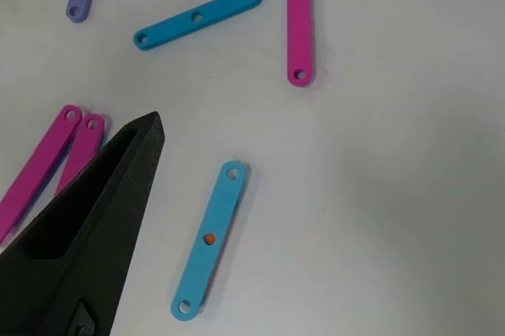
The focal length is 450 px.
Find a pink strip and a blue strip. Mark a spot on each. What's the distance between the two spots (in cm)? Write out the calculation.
Pink strip: pixel (18, 198), depth ≈ 35.3 cm
Blue strip: pixel (189, 298), depth ≈ 31.8 cm
Difference in the image plane ≈ 16.0 cm
Depth difference = 35.3 - 31.8 = 3.5 cm
Total distance = sqrt(difference in the image plane^2 + depth difference^2) = sqrt(16.0^2 + 3.5^2) = 16.4 cm
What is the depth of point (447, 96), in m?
0.351
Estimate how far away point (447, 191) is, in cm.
33.2
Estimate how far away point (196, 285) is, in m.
0.321
